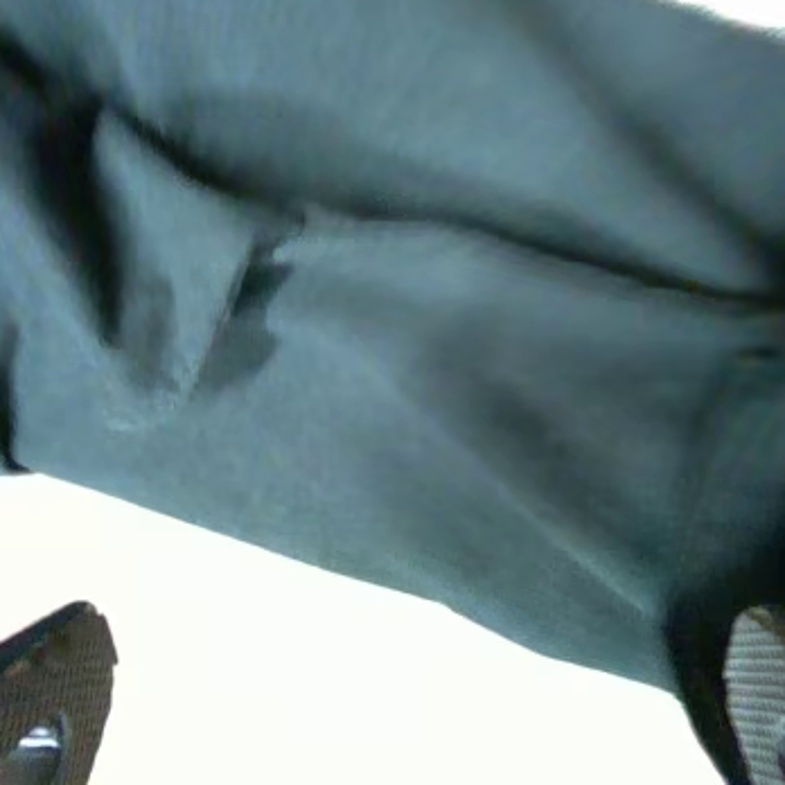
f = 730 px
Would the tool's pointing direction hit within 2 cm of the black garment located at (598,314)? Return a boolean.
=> False
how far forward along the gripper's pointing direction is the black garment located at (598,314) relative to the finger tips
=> About 2.9 in.
